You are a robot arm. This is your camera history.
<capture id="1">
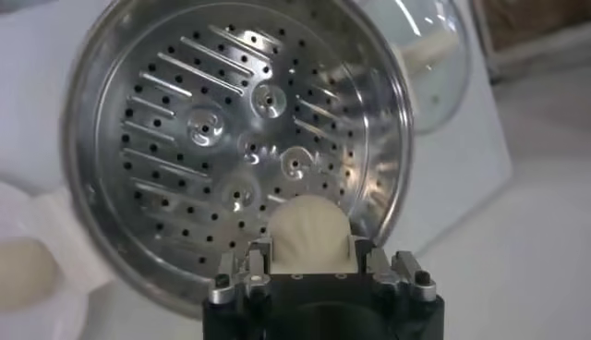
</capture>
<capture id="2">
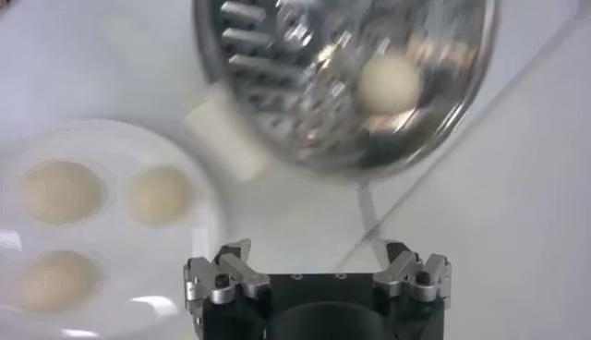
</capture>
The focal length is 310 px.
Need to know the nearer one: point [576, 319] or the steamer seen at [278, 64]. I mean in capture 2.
The steamer seen at [278, 64].

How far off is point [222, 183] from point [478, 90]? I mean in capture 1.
It's about 59.8 centimeters.

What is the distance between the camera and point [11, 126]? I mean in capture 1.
The depth is 35.4 centimeters.

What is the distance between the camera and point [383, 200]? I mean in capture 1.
33.1 centimeters.

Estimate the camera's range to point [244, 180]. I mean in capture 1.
The camera is 32.0 centimeters from point [244, 180].

